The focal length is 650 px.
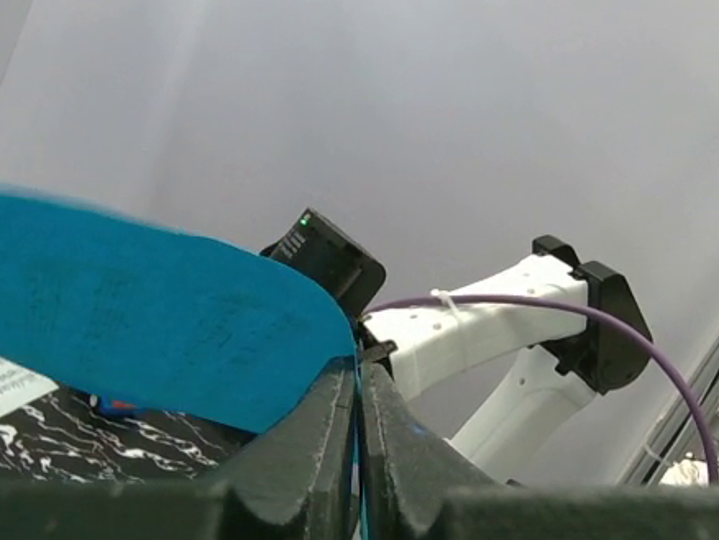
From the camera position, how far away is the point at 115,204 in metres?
0.917

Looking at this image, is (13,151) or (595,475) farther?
(13,151)

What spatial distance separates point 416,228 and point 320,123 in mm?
182

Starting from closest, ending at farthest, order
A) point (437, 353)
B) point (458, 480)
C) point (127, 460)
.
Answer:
point (458, 480) < point (437, 353) < point (127, 460)

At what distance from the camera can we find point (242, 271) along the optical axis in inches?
5.66

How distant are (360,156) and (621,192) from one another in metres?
0.325

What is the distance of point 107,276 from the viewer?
14.0cm

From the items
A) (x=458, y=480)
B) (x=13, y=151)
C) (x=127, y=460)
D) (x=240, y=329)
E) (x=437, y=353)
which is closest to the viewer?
(x=458, y=480)

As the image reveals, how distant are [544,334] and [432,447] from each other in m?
0.452

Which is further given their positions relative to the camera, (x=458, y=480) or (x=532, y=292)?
(x=532, y=292)

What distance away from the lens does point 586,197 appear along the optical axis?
2.590ft

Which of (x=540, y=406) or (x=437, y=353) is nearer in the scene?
(x=437, y=353)

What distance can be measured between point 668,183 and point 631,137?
0.072m

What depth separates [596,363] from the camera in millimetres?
534

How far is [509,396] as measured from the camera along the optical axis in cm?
57.4

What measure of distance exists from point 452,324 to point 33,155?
738 mm

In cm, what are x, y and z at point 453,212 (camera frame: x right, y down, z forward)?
(12.0, -7.2, 82.1)

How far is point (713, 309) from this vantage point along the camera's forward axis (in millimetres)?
784

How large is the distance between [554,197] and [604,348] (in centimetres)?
31.0

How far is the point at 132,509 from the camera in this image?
3.2 cm

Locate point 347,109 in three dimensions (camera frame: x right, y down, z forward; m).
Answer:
(-0.015, -0.203, 0.823)

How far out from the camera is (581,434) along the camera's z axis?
33.19 inches

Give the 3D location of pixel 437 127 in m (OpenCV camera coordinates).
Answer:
(0.097, -0.177, 0.806)
